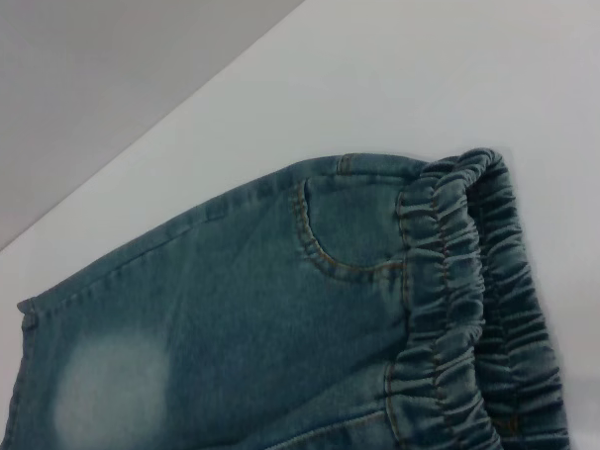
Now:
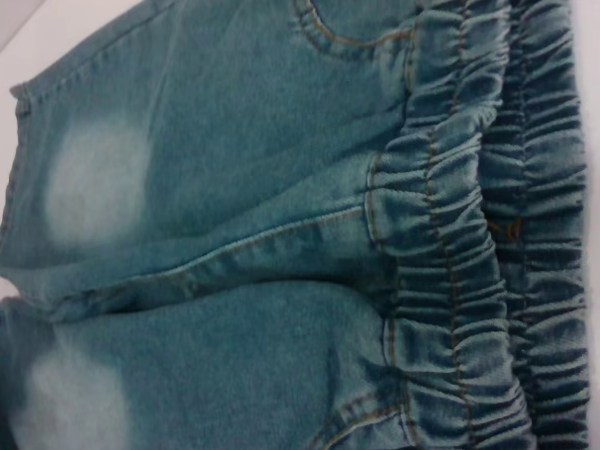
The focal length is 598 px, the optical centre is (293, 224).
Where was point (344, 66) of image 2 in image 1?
[348, 287]
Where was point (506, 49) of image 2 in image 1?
[482, 281]
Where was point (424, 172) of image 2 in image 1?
[432, 380]
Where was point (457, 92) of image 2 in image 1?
[449, 312]
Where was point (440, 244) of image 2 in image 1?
[455, 440]
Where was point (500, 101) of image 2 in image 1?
[483, 320]
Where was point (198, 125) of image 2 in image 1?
[216, 336]
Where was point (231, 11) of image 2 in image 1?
[242, 240]
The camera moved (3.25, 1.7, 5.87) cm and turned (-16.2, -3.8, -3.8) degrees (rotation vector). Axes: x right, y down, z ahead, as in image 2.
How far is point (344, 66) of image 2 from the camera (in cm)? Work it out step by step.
Match in image 1: (348, 287)
Lens distortion: small
Without the rotation = (348, 287) rotated by (16.2, 3.8, 3.8) degrees = (391, 121)
Parallax in y = 121 - 66 = 55 px
Pixels from centre = 121 - 224 = -103 px
Depth = (focal length × move down - pixels from centre × move ahead) / parallax = (598 × 1.7 - (-103) × 5.87) / 55 = (1016.6 - (-604.61)) / 55 = 1621.21 / 55 = 29.5 cm
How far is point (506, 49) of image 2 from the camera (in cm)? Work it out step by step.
Match in image 1: (482, 281)
Lens distortion: small
Without the rotation = (482, 281) rotated by (16.2, 3.8, 3.8) degrees = (530, 124)
Parallax in y = 124 - 49 = 75 px
Pixels from centre = 124 - 224 = -100 px
Depth = (focal length × move down - pixels from centre × move ahead) / parallax = (598 × 1.7 - (-100) × 5.87) / 75 = (1016.6 - (-587)) / 75 = 1603.6 / 75 = 21.4 cm
